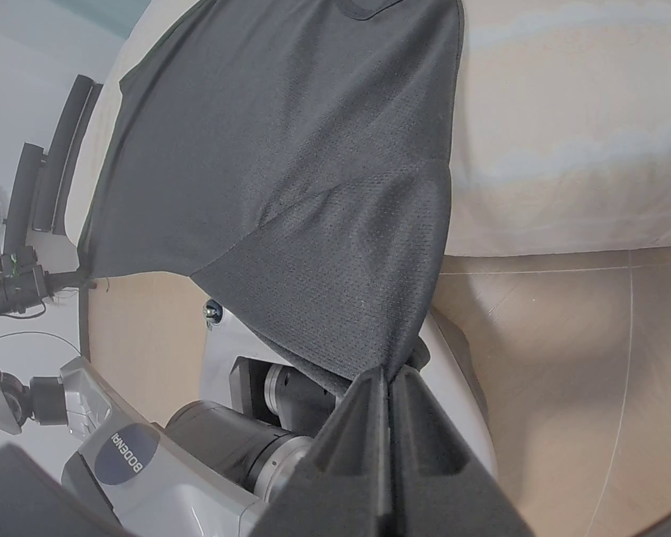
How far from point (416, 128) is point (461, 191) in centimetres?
4.3

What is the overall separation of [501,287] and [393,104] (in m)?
0.441

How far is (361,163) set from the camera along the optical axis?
127 mm

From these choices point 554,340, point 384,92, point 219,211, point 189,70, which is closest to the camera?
point 384,92

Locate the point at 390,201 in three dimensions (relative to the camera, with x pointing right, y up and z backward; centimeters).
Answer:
(2.4, 2.9, -11.4)

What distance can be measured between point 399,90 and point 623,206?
5.32 inches

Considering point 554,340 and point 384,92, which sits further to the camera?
point 554,340

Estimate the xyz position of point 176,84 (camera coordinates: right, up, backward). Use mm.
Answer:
(-207, 215, -272)

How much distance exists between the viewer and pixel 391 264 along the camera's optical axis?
11.0cm

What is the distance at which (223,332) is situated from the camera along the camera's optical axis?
1.465 ft

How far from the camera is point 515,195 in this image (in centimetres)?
11.8

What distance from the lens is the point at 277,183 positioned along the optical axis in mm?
160

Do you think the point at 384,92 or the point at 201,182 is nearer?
the point at 384,92

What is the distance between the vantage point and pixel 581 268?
364 millimetres

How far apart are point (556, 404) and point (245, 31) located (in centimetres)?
70.9

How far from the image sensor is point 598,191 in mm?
93

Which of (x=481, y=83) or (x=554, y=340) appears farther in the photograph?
(x=554, y=340)

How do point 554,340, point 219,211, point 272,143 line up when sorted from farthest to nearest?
point 554,340 > point 219,211 > point 272,143

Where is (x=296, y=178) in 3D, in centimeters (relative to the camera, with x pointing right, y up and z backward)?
(-2.3, 5.1, -15.3)

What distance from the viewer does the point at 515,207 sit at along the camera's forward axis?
5.02 inches

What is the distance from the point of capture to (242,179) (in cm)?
18.3

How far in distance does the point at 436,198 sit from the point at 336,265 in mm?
55

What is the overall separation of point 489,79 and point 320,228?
11.6cm
